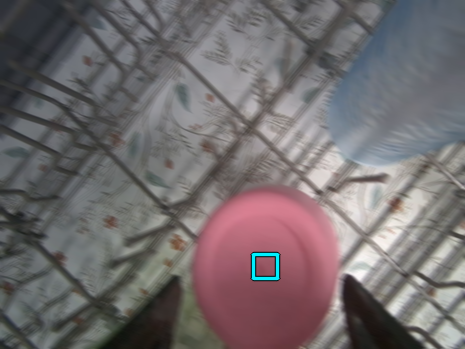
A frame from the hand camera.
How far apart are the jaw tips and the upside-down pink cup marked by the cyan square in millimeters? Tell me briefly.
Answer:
roughly 26 millimetres
